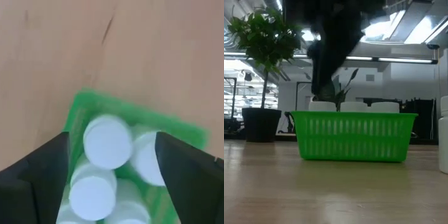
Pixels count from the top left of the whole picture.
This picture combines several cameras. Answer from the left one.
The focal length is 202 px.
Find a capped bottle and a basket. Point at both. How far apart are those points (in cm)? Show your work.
Capped bottle: at (107, 142), depth ~ 15.7 cm
Basket: at (141, 118), depth ~ 22.2 cm
Gap across the image ~ 4.6 cm
Depth gap = 22.2 - 15.7 = 6.5 cm
Total distance = sqrt(gap across the image**2 + depth gap**2) = sqrt(4.6**2 + 6.5**2) = 8.0 cm
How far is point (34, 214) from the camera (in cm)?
6.5
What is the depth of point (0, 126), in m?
0.229
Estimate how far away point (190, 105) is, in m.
0.220
